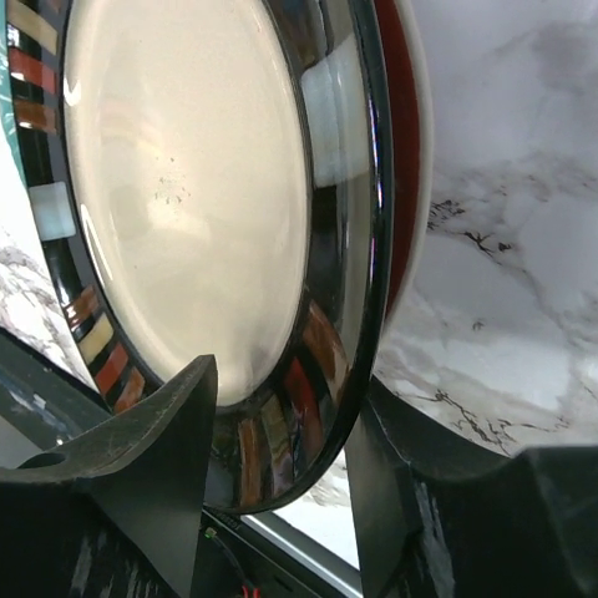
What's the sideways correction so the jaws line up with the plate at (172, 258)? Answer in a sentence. With respect to the gripper tips, the lateral displacement of the plate at (172, 258) is 1.6 in to the left.
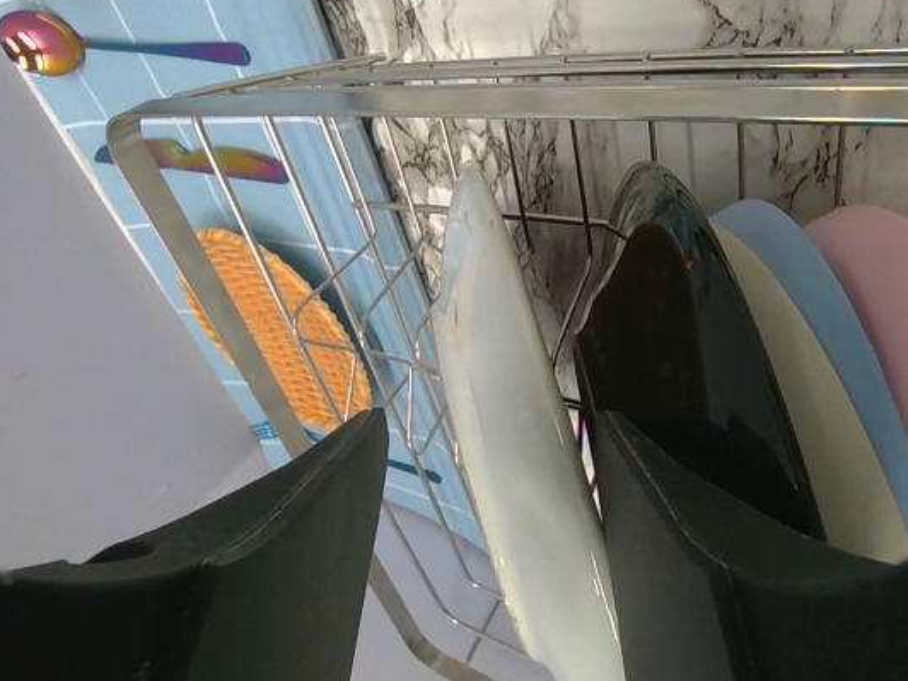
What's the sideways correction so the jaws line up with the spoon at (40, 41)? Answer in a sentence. With respect to the gripper tips, the lateral displacement of the spoon at (40, 41) is 11.3 in to the left.
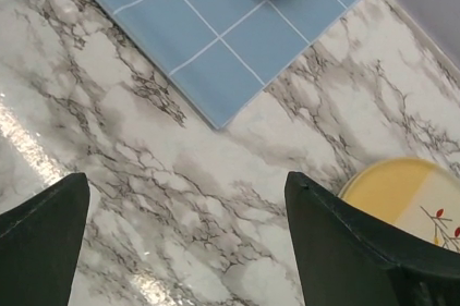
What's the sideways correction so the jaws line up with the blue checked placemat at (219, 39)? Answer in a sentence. With respect to the gripper tips, the lateral displacement of the blue checked placemat at (219, 39) is 1.0 in to the right.
